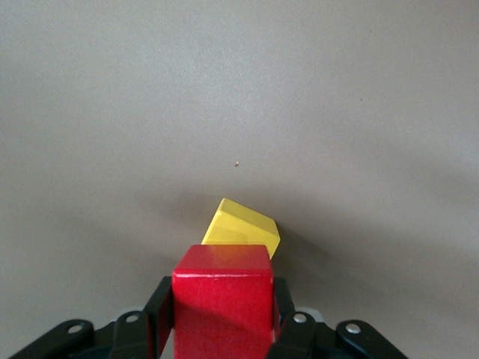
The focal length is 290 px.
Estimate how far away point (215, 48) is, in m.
0.232
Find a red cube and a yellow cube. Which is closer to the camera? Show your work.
Red cube: at (222, 300), depth ≈ 13.6 cm
Yellow cube: at (241, 228), depth ≈ 20.4 cm
Comparison: 13.6 < 20.4
Answer: red cube
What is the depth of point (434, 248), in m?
0.254
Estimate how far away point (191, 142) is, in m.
0.244
